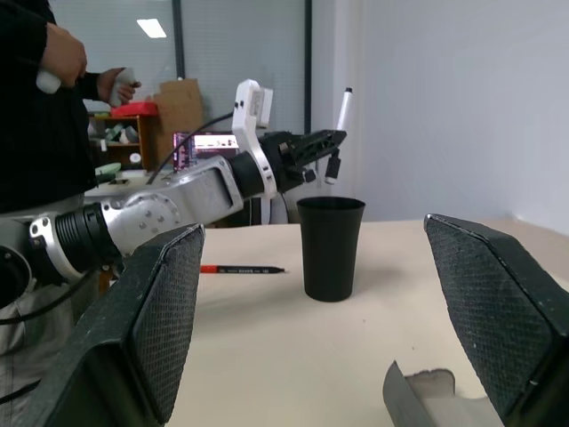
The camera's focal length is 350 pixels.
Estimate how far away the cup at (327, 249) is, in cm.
40.2
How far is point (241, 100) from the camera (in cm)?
33.1
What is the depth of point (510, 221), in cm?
77.1
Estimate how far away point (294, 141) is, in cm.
35.6
